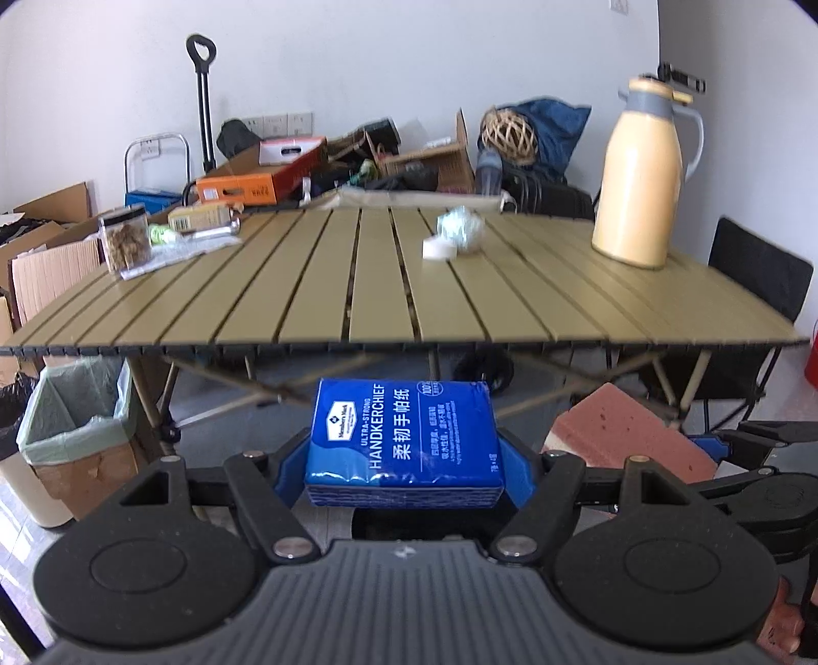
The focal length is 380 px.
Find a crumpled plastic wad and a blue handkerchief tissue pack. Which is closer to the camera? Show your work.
Crumpled plastic wad: pixel (461, 233), depth ≈ 47.8 cm
Blue handkerchief tissue pack: pixel (404, 443), depth ≈ 12.3 cm
Comparison: 12.3 < 47.8
Answer: blue handkerchief tissue pack
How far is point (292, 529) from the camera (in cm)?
6.4
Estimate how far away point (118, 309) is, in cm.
35.4
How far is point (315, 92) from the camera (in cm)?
105.8
